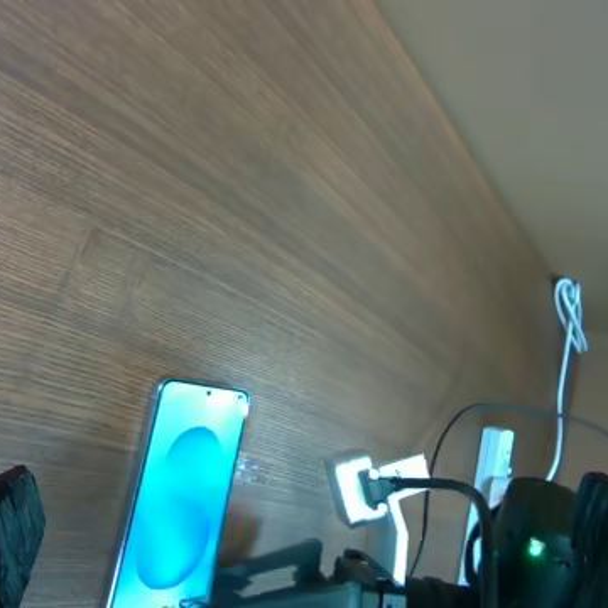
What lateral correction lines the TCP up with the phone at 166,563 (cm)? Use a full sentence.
The horizontal offset in the image from the tool tip to the phone at 166,563 is 8.5 cm left.

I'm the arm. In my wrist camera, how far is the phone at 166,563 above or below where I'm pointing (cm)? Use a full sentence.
In the wrist view, the vertical jog that puts the tool tip in line with the phone at 166,563 is 19.9 cm down.

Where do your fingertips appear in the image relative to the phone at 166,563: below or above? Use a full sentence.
The fingertips appear above the phone at 166,563 in the image.

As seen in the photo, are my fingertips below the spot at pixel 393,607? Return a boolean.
False.

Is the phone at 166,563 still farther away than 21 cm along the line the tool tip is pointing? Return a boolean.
false

